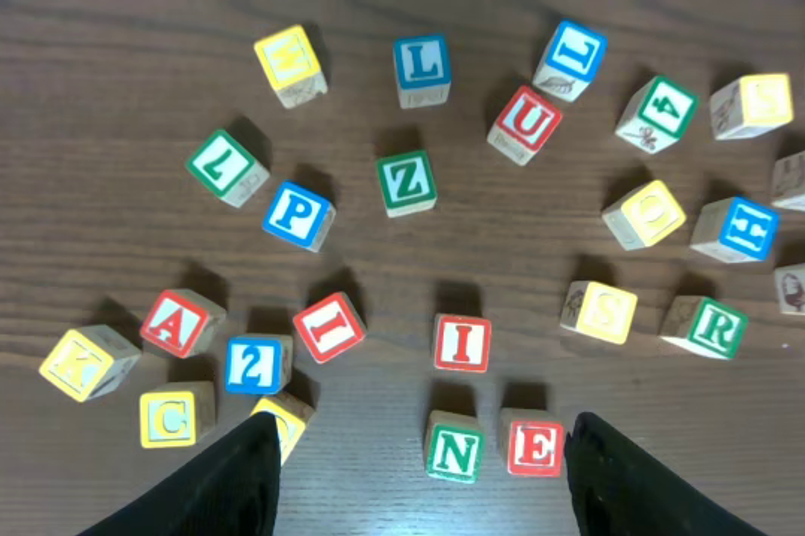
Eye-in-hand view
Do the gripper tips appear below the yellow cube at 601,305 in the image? yes
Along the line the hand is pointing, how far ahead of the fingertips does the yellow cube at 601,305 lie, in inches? 6.8 in
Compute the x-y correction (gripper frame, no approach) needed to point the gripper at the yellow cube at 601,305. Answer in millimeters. 105 mm right; 70 mm down
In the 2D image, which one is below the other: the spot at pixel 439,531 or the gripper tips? the spot at pixel 439,531
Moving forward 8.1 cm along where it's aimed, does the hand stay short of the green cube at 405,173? yes
